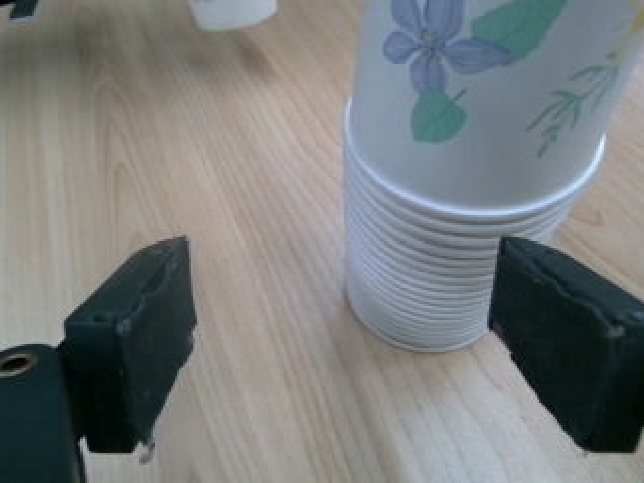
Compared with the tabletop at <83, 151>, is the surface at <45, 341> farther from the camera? nope
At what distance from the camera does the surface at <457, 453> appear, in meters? 0.171
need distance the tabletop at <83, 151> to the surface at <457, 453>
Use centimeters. 27.2
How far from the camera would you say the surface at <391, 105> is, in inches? 4.0
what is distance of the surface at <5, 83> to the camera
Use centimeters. 32.3
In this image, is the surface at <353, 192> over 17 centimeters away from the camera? nope
